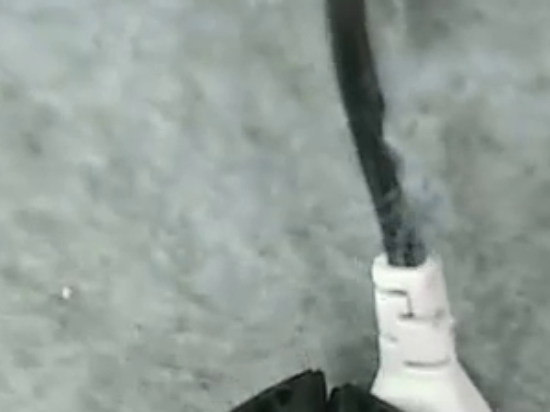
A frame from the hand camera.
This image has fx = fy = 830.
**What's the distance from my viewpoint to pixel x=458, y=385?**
Its depth is about 11.1 cm.

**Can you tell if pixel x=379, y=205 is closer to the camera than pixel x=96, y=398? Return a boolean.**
True

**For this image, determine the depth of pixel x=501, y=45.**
Pixel x=501, y=45 sits about 9.3 cm away.

